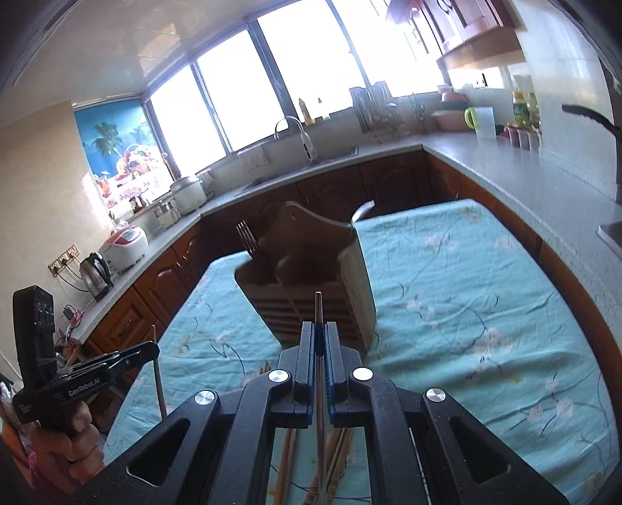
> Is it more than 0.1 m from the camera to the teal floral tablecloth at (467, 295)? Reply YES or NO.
YES
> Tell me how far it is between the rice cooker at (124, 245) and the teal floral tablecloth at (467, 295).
Estimated: 1.426 m.
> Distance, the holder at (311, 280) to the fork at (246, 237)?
It's about 0.116 m.
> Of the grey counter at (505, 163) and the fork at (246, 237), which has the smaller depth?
The fork is in front.
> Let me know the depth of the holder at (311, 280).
0.259 m, roughly.
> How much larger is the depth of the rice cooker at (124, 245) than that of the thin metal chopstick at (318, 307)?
About 0.842 m further away.
